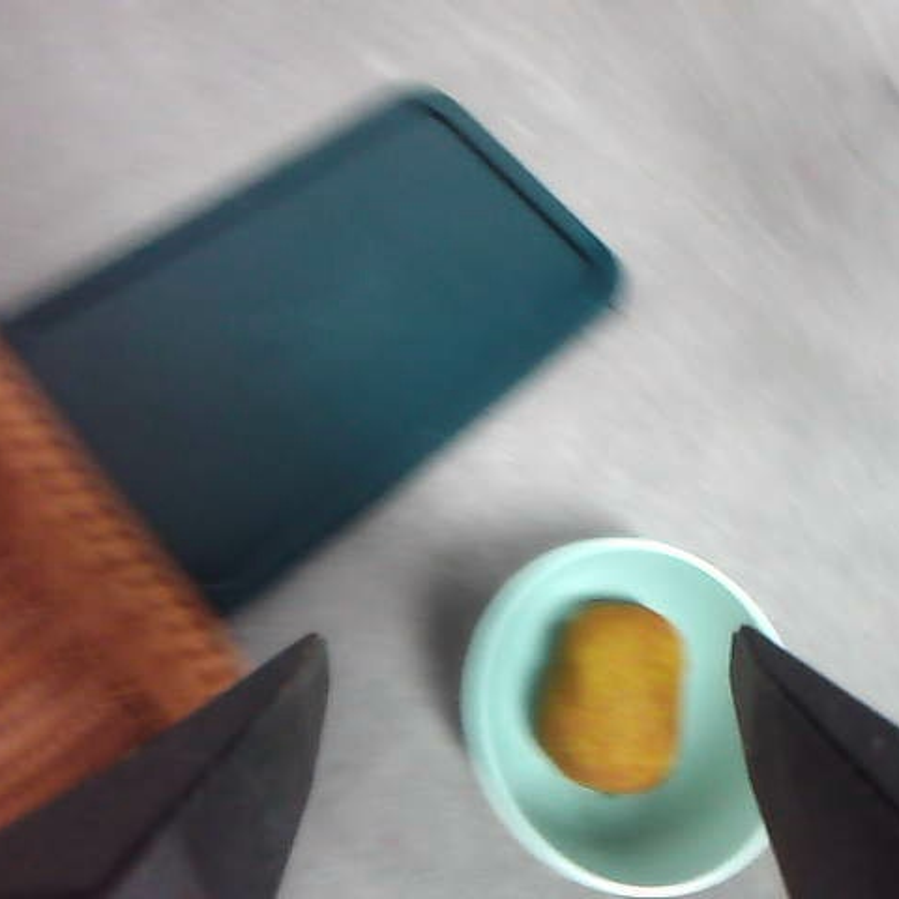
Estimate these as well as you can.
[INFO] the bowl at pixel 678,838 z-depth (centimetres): 31.4
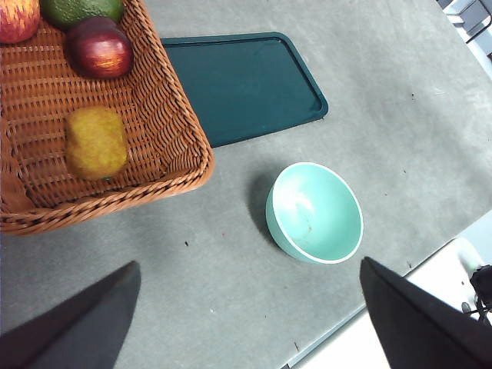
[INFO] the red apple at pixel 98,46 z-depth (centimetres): 34.4
